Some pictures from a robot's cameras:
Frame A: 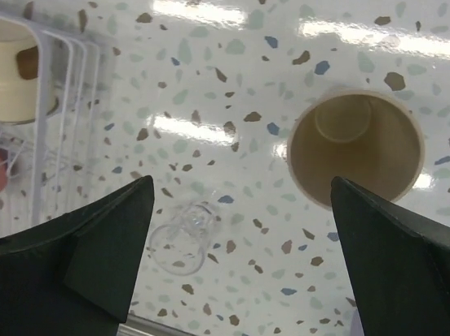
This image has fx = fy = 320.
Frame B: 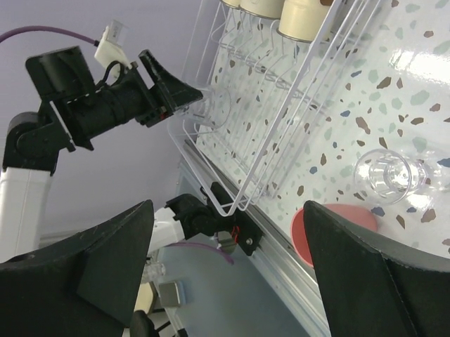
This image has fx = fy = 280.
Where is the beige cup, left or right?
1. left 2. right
2. right

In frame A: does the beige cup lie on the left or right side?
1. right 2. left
1. right

